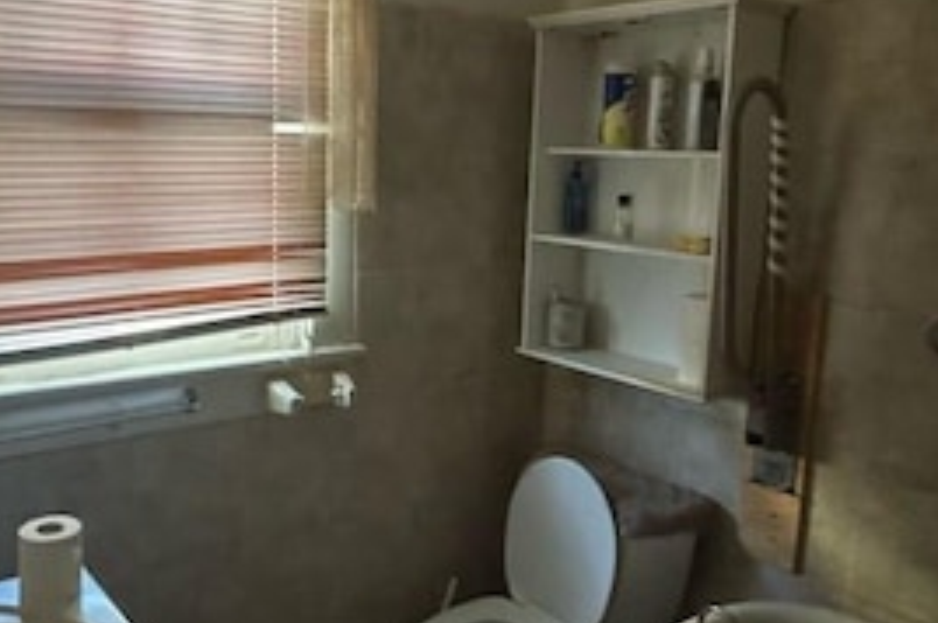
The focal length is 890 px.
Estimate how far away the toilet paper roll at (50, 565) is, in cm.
140.0
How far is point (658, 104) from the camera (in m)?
2.100
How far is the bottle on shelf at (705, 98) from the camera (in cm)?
203.7
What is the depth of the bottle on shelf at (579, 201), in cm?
238.9
